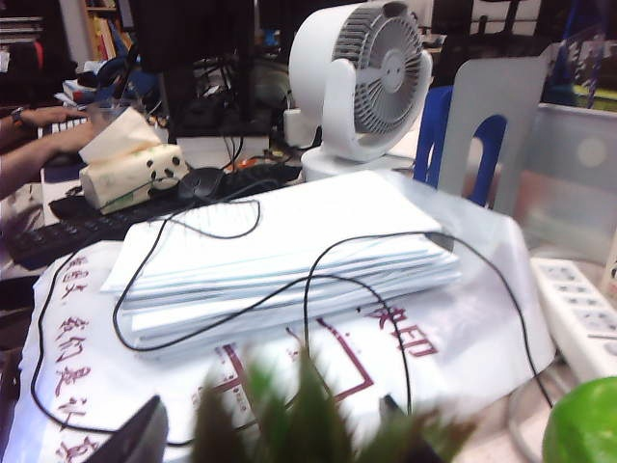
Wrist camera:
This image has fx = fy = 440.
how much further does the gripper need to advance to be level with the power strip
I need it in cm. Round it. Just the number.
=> 23
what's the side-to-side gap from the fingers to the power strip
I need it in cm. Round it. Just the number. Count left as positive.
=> -24
